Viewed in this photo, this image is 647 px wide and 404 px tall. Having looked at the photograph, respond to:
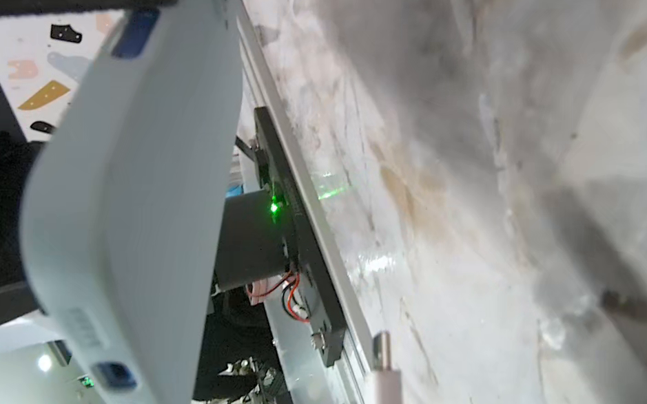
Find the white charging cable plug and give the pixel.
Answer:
(384, 403)

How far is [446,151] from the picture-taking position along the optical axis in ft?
0.413

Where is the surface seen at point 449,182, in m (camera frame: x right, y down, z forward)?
(0.036, -0.005, 0.127)

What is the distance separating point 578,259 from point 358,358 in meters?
0.202

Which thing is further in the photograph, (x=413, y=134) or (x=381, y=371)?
(x=413, y=134)

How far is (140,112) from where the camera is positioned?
87mm

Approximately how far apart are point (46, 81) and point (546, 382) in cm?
62.0

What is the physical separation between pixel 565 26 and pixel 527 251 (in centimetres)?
4.5

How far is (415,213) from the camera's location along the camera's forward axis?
154mm

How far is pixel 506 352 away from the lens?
4.54 inches

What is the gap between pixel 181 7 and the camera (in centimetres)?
11.2

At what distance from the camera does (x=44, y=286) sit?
7.2cm

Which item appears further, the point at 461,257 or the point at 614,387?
the point at 461,257

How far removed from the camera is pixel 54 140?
3.10 inches

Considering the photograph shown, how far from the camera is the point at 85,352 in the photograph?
0.268ft

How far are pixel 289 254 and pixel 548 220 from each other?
256mm

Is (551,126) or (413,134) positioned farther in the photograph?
(413,134)

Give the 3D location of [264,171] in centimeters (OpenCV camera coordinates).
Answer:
(-4.3, -2.2, 38.0)
